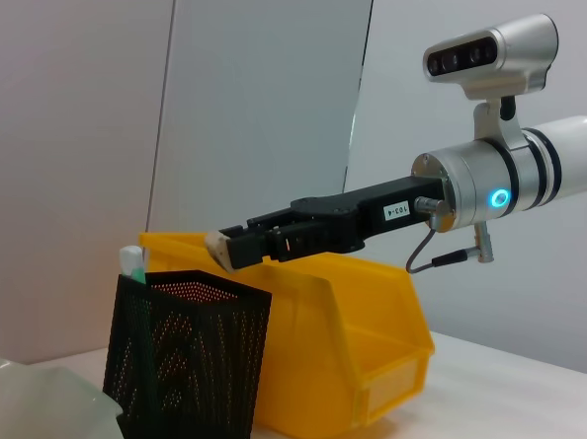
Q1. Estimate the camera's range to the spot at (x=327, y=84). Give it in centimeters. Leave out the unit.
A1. 84.2

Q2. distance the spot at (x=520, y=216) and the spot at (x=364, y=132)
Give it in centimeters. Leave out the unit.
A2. 25.5

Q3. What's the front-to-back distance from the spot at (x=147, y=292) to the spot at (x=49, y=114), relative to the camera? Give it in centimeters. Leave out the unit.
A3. 12.6

